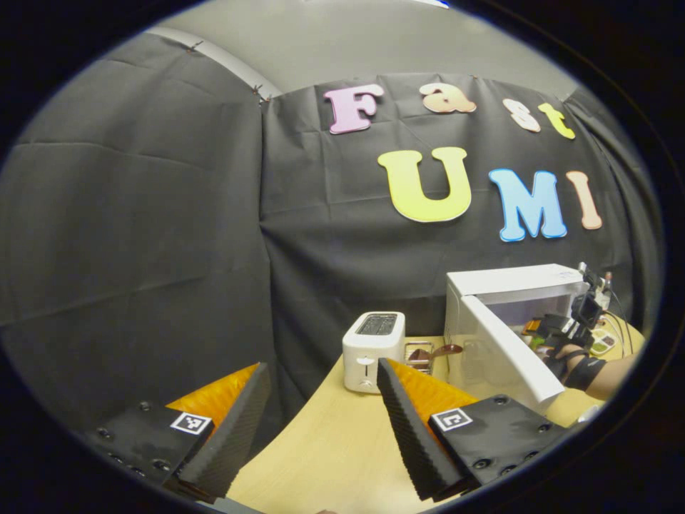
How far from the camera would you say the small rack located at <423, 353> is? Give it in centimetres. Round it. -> Around 50 centimetres.
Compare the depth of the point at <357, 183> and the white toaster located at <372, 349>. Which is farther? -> The point at <357, 183>, it's more distant.
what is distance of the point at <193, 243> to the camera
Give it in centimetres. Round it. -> Its depth is about 56 centimetres.
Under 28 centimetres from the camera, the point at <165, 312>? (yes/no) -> no
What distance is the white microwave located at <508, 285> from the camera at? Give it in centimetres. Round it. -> I'd say 44 centimetres.
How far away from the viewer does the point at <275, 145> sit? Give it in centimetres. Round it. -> That's 91 centimetres.
